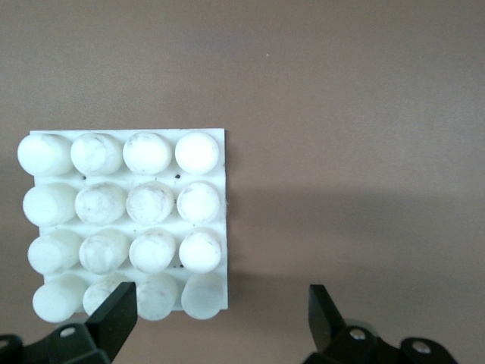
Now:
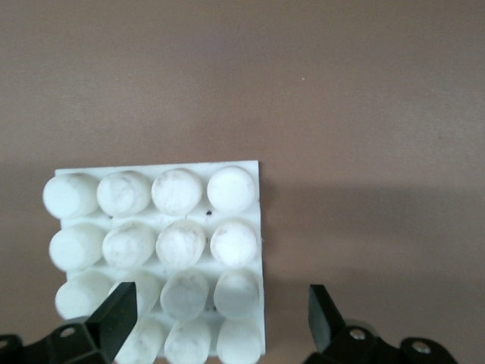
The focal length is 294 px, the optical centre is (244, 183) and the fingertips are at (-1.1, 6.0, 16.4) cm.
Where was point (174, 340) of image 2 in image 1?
[141, 291]
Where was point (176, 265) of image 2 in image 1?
[144, 221]
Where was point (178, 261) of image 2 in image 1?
[146, 217]
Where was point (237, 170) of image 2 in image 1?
[203, 134]
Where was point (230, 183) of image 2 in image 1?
[197, 145]
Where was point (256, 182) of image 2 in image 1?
[221, 148]
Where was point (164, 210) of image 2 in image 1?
[135, 169]
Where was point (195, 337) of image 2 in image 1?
[162, 288]
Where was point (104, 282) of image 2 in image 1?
[77, 238]
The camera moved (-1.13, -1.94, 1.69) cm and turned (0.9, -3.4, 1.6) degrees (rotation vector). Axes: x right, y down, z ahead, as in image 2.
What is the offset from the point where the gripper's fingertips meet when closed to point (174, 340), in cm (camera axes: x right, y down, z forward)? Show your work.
Same point in image 1: (141, 291)
Lens distortion: small
With the camera's turn undone = (141, 291) rotated by (-0.9, 3.4, -1.6) degrees = (163, 297)
Parallax in y = 297 - 340 = -43 px
Pixels from centre = 297 - 183 = 114 px
Depth = (focal length * move down - pixels from centre * move ahead) / parallax = (294 * (-1.94) - 114 * 1.69) / (-43) = (-570.36 - 192.66) / (-43) = -763.02 / (-43) = 17.7 cm
Right of the camera = (x - centre x) * depth / focal length = (174 - 244) * 17.7 / 294 = -4.2 cm
Down from the camera = (y - centre y) * depth / focal length = (340 - 183) * 17.7 / 294 = 9.5 cm
Offset = (right, down, depth) - fingertips = (-4.2, 9.5, 17.7) - (-1.1, 6.0, 16.4) = (-3.1, 3.5, 1.3) cm
Would the fingertips close on that exact spot? no
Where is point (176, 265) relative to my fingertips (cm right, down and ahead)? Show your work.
Same point in image 1: (144, 221)
Lens distortion: small
With the camera's turn undone = (144, 221) rotated by (-0.9, 3.4, -1.6) degrees = (164, 227)
Parallax in y = 227 - 265 = -38 px
Pixels from centre = 227 - 183 = 44 px
Depth = (focal length * move down - pixels from centre * move ahead) / parallax = (294 * (-1.94) - 44 * 1.69) / (-38) = (-570.36 - 74.36) / (-38) = -644.72 / (-38) = 17.0 cm
Right of the camera = (x - centre x) * depth / focal length = (176 - 244) * 17.0 / 294 = -3.9 cm
Down from the camera = (y - centre y) * depth / focal length = (265 - 183) * 17.0 / 294 = 4.7 cm
Offset = (right, down, depth) - fingertips = (-3.9, 4.7, 17.0) - (-1.1, 6.0, 16.4) = (-2.8, -1.3, 0.6) cm
Would the fingertips close on that exact spot? maybe
